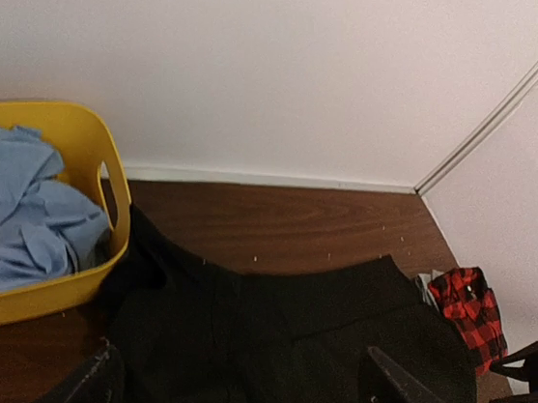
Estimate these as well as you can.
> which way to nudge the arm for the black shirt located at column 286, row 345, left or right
Pretty sure it's right.
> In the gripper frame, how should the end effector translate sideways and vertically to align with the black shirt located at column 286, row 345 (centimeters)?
It's 6.0 centimeters to the right and 24.1 centimeters down in the gripper's frame.
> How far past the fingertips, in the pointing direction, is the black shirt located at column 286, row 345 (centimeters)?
It's 21.1 centimeters.
